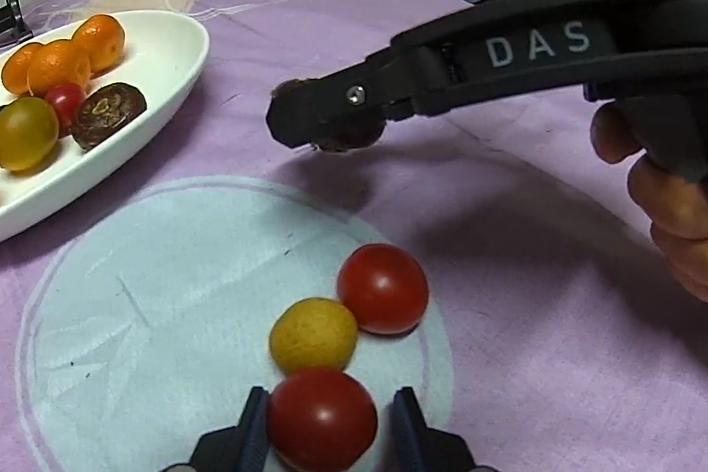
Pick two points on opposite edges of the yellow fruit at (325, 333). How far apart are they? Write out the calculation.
True span ≈ 2.8 cm
Edges: (268, 339), (358, 330)
Span in pixels = √((358 - 268)² + (339 - 330)²) = 90 px
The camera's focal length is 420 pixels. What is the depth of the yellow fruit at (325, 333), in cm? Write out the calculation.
Depth = focal length × true span / span in pixels = 420 × 2.8 / 90 = 13.1 cm
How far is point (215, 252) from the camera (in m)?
0.165
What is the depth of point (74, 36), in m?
0.213
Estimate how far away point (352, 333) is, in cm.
12.8
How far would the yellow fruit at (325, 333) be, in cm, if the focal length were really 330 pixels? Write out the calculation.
Depth = focal length × true span / span in pixels = 330 × 2.8 / 90 = 10.3 cm
